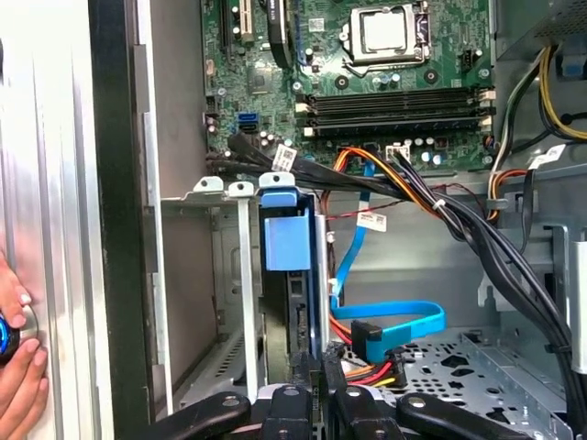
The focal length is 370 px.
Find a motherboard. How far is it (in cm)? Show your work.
Position in the image: (316, 77)
Edges: (205, 86), (492, 86)
Size in pixels = 492 - 205 = 287 px
Physical size ≈ 24.2 cm
Depth = focal length · physical size / size in pixels = 370 · 24.2 / 287 = 31.2 cm
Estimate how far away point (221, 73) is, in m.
0.317
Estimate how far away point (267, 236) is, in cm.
17.7
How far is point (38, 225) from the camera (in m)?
0.357
